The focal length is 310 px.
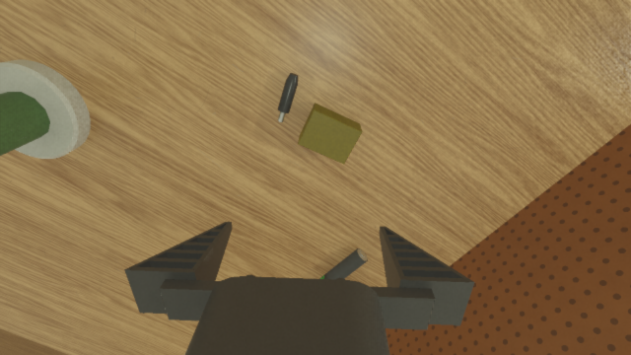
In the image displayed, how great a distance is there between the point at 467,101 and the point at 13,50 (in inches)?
16.12

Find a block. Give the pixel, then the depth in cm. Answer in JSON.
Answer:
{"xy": [329, 133], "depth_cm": 28.2}

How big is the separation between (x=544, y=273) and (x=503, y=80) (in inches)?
18.21

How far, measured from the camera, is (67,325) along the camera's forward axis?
1.496 feet

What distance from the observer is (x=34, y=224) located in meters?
0.37

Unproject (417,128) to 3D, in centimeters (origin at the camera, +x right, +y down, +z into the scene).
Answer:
(9.8, -4.7, 30.2)

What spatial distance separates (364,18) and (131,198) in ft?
0.99

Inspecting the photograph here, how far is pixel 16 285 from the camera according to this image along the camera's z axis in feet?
1.38

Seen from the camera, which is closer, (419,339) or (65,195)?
(65,195)

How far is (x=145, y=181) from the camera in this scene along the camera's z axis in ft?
1.11

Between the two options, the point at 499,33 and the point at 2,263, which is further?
the point at 2,263

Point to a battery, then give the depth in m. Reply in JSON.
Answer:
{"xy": [347, 265], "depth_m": 0.365}

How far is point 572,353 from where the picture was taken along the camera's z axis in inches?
18.64

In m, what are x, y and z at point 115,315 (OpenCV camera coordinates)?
(-0.280, 0.193, 0.442)

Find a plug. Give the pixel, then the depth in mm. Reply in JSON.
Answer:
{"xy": [287, 96], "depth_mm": 280}

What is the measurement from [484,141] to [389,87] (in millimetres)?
110

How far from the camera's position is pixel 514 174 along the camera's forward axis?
322 millimetres

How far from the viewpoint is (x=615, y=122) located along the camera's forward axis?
0.966ft

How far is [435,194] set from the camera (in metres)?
0.34

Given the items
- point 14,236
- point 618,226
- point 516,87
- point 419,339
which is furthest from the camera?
point 419,339
